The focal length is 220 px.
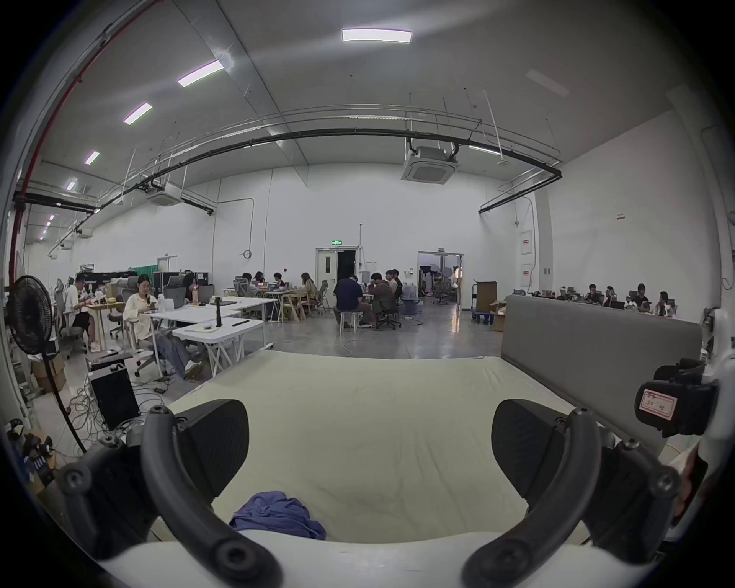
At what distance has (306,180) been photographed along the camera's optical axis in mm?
6974

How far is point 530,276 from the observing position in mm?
6542

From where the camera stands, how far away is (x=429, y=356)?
10.071 feet

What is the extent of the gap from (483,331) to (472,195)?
5.480 m

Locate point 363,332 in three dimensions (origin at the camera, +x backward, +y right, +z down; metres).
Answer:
(-4.431, -0.084, 0.782)

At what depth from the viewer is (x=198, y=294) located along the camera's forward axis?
7.021ft

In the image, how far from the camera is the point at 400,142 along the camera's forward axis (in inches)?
219.75

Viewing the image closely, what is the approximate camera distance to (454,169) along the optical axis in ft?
12.051

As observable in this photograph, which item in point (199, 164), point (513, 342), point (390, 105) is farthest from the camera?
point (199, 164)

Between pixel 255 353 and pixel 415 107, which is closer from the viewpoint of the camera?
pixel 255 353

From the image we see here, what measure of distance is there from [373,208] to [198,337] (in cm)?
713.2

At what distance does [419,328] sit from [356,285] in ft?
6.196

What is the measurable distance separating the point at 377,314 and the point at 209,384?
4.038 meters

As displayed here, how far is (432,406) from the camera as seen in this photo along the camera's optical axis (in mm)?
934

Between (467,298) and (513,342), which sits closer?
(513,342)

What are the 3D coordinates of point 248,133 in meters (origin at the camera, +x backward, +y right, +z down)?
(-4.437, -3.369, -4.537)

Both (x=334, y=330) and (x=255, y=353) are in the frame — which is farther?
(x=334, y=330)

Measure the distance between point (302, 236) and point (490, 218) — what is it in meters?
7.024

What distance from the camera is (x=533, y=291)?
20.735 ft

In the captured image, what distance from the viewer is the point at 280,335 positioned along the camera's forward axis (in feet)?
12.861

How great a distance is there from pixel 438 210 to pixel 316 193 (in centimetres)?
446.0

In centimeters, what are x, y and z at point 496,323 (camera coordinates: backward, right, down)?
(-456.9, 303.3, 67.5)

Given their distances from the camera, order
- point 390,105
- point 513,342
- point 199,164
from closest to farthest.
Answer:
point 513,342
point 390,105
point 199,164
